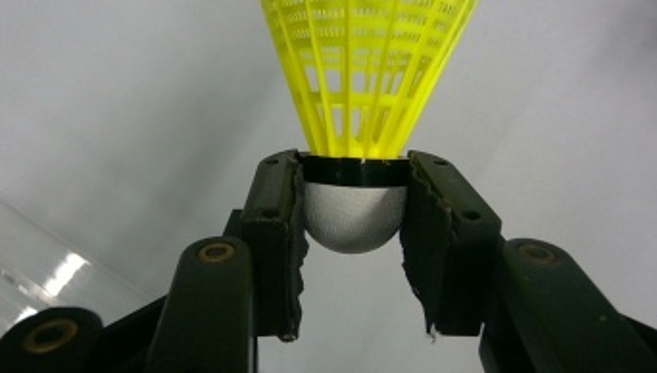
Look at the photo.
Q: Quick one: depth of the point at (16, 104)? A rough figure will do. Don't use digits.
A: Two hundred twenty-nine millimetres
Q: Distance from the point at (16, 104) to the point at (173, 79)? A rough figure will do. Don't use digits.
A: Ninety millimetres
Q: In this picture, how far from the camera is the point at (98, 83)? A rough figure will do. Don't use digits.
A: Two hundred thirty-four millimetres
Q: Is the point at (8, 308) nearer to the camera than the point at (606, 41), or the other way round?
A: The point at (8, 308)
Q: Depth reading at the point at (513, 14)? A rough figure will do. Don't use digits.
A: Two hundred sixty-one millimetres
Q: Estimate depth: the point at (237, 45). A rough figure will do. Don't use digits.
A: Two hundred forty-four millimetres
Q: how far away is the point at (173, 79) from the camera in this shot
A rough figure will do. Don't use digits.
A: Two hundred thirty-nine millimetres
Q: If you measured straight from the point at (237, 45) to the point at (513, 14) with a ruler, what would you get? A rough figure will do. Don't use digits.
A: One hundred seventy-three millimetres
